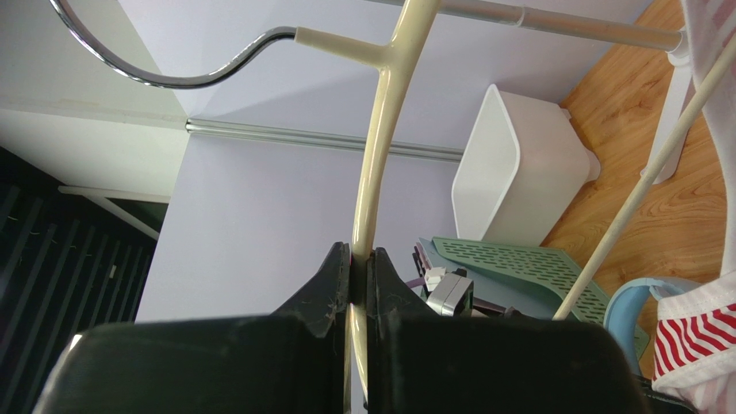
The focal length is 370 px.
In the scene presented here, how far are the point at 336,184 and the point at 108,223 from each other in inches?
80.14

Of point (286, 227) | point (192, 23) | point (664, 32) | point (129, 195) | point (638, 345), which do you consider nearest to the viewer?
point (664, 32)

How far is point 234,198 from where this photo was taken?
99.7 cm

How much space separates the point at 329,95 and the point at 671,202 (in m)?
0.69

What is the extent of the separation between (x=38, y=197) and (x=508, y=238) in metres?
2.17

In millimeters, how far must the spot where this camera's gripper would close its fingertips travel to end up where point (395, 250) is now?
846

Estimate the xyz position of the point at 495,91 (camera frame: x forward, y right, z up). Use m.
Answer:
(0.784, 0.281, 0.243)

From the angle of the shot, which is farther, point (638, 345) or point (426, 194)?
point (426, 194)

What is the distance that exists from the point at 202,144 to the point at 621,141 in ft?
3.25

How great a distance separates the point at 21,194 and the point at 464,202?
2.03m

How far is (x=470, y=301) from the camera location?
0.31m

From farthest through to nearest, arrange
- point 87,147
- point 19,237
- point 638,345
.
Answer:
point 19,237
point 87,147
point 638,345

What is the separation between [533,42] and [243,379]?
0.82 meters

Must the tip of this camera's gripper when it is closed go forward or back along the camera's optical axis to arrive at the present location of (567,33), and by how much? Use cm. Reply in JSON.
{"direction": "forward", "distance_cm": 32.1}

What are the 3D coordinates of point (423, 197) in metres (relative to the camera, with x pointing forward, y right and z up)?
(1.048, 0.170, 0.023)

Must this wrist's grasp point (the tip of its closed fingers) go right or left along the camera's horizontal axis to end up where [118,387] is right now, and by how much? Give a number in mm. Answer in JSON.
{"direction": "left", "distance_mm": 20}

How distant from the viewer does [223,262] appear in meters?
0.93

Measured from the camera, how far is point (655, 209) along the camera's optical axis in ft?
1.78

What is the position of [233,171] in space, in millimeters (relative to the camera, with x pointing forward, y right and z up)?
(1024, -358, 96)

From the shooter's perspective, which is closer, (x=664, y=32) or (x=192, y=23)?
(x=664, y=32)

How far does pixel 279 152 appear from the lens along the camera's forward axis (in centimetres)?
105.6

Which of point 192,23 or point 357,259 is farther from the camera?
point 192,23

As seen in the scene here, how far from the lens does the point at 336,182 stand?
3.410ft

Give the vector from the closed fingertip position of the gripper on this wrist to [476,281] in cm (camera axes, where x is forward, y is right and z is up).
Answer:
(47.1, 19.1, -11.0)

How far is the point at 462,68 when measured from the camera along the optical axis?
78.2 cm

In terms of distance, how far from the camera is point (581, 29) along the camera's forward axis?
1.527 feet

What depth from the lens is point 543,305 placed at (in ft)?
1.96
